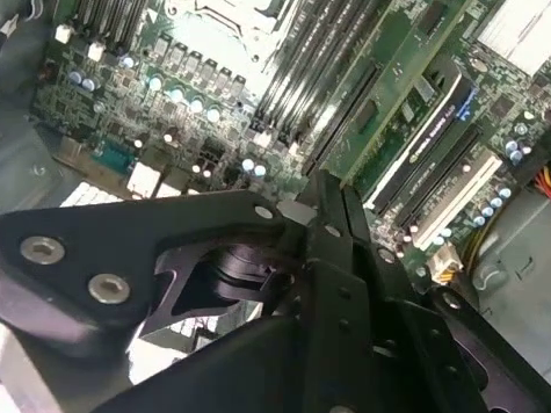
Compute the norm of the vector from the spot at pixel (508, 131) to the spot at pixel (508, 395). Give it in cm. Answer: 24.9
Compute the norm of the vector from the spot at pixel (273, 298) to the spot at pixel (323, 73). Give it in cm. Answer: 21.2
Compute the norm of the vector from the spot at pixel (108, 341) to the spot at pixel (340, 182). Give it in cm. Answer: 11.2
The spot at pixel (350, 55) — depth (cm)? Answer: 28.7
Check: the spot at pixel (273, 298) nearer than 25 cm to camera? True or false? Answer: true
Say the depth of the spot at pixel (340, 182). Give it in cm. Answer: 16.6
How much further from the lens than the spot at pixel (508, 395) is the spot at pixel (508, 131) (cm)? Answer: 20.5
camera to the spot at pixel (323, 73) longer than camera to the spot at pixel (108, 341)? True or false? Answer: true
